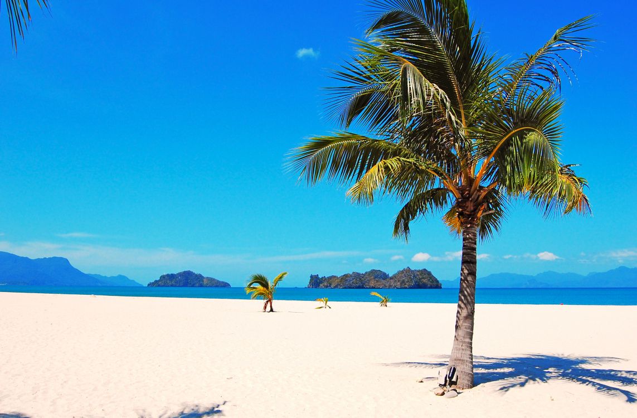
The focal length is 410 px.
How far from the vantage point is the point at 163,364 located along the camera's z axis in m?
8.20

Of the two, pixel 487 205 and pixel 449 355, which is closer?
pixel 487 205

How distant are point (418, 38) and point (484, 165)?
7.22ft

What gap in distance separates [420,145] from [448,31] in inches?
68.9

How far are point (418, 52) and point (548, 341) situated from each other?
392 inches

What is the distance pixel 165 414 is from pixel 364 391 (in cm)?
294

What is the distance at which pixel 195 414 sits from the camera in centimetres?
529

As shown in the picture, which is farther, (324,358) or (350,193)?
(324,358)

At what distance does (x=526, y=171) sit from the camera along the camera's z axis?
5.23 meters

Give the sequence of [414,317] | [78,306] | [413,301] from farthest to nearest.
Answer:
[413,301] → [78,306] → [414,317]

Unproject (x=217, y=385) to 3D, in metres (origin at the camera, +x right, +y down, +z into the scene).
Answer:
(-1.66, 2.90, 6.70)

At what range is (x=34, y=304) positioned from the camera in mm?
24406

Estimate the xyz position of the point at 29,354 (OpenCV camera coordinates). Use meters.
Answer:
(-6.21, 3.12, 8.78)

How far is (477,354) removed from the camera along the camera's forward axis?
9.77 m

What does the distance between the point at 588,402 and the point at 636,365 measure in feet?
12.8

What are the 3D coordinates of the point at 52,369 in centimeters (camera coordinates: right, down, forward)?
(-489, 294, 752)

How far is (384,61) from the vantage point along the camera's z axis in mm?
6371

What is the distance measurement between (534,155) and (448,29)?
2328 mm

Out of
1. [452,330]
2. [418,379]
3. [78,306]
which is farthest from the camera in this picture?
[78,306]

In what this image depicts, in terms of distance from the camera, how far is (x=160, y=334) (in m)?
12.7

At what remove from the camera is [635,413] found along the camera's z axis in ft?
17.2

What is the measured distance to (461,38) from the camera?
612 cm

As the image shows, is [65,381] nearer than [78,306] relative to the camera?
Yes
